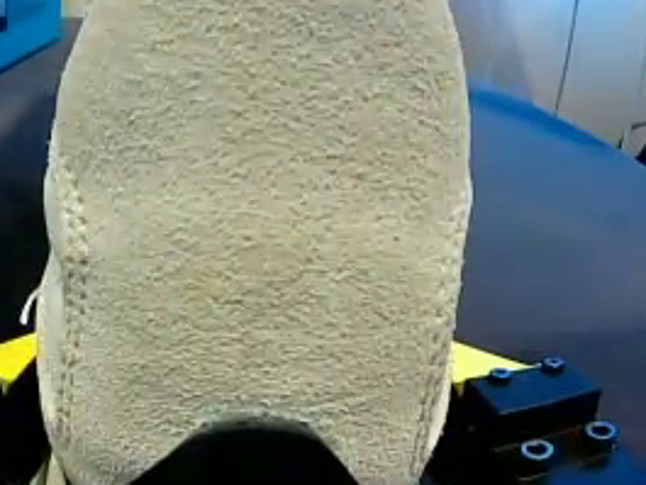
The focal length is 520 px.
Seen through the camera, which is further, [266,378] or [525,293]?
[525,293]

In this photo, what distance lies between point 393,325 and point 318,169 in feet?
0.087

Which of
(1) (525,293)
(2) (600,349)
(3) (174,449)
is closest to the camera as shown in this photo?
(3) (174,449)

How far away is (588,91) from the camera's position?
7.817 ft

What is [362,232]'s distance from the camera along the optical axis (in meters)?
0.076

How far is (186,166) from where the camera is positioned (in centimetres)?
7.0

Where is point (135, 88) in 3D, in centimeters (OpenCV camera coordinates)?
(-2.7, -2.1, 6.7)

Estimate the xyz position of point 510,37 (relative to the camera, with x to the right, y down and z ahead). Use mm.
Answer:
(941, -933, 2240)

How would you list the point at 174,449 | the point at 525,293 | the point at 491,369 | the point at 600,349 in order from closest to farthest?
1. the point at 174,449
2. the point at 491,369
3. the point at 600,349
4. the point at 525,293

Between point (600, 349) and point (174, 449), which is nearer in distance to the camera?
point (174, 449)

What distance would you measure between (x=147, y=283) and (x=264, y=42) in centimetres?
3.9

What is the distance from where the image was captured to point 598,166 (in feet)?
1.365

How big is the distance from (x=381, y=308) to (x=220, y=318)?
0.94 inches

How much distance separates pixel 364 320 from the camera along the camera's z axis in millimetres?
77

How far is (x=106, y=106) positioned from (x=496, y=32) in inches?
94.05

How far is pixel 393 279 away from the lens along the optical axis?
3.07 inches

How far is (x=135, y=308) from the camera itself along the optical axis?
72mm

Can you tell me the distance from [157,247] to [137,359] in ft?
0.058

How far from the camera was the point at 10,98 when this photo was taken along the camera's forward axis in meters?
0.367

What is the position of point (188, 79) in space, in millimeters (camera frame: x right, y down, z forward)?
(-19, -23, 68)

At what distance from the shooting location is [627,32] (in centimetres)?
220.8

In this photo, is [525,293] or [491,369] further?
[525,293]

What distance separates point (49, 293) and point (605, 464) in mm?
95
